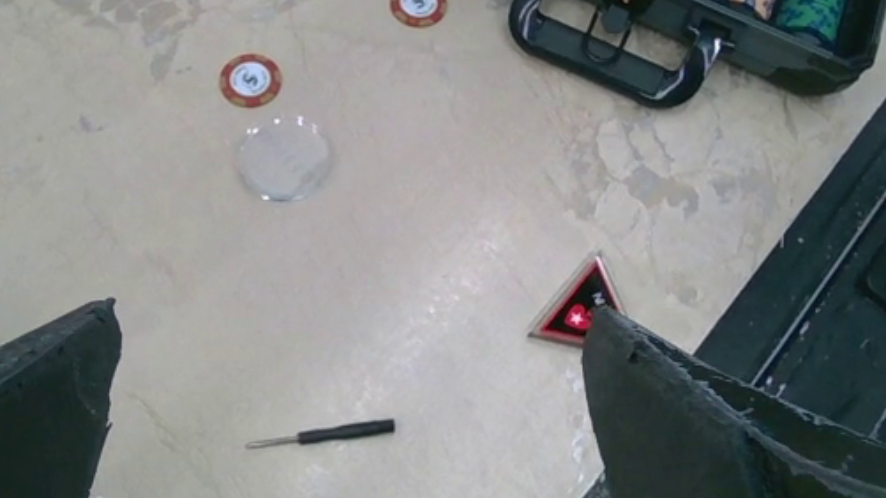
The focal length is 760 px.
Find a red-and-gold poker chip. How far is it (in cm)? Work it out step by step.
Pixel: (247, 76)
Edge pixels: (221, 80), (281, 80)
Size in pixels = 281 − 221 = 60 px
Actual size ≈ 3.9 cm
Depth = focal length × actual size / size in pixels = 760 × 3.9 / 60 = 49.4 cm
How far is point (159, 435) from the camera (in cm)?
40.7
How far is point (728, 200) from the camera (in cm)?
49.2
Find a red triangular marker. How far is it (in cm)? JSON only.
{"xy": [565, 318], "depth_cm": 44.6}
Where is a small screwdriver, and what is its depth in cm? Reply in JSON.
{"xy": [357, 430], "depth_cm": 41.3}
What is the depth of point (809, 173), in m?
0.505
